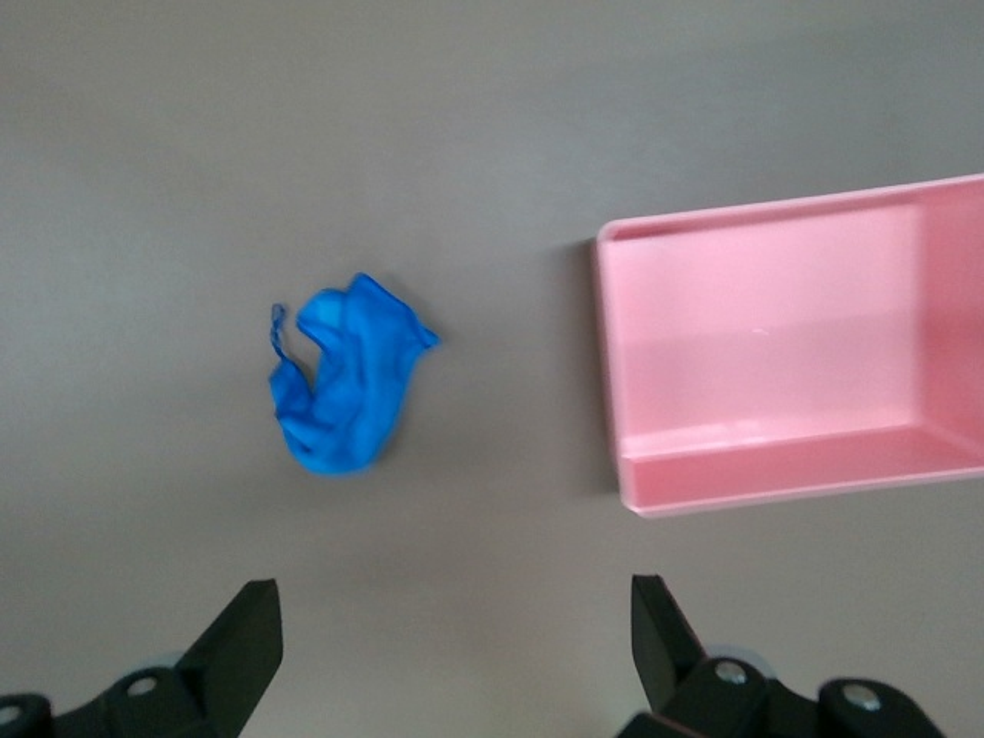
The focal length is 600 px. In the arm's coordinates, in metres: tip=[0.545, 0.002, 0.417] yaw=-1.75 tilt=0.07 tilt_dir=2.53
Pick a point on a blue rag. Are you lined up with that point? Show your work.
Blue rag: at (335, 423)
Spot straight below the gripper: (492, 357)
Error right in the image: about -0.150 m
Error up in the image: about -0.062 m
Image right, in the arm's axes = (cos(yaw), sin(yaw)) = (cos(-1.75), sin(-1.75)) = (-0.178, -0.984)
Image up, in the arm's axes = (-sin(yaw), cos(yaw)) = (0.984, -0.178)
Move = error right * image right + error up * image up = -0.150 * (-0.178, -0.984) + (-0.062) * (0.984, -0.178) = (-0.034, 0.159) m
Goal = tip + move = (0.545, 0.002) + (-0.034, 0.159) = (0.511, 0.161) m
Length of the move = sqrt((-0.034)^2 + 0.159^2) = 0.163 m
Lined up (within 0.02 m)? 0.163 >= 0.02, so no
